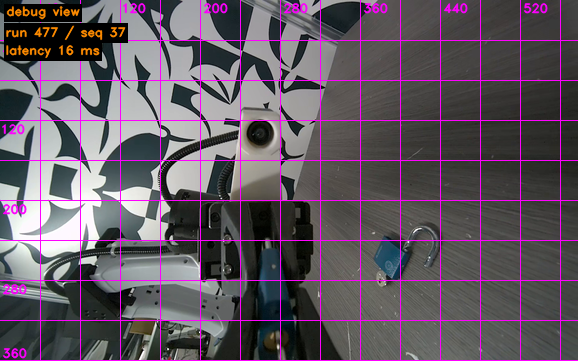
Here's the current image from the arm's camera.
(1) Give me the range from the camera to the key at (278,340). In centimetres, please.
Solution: 7.4 centimeters
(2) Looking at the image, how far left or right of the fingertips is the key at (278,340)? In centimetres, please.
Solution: Right 0.2 centimeters
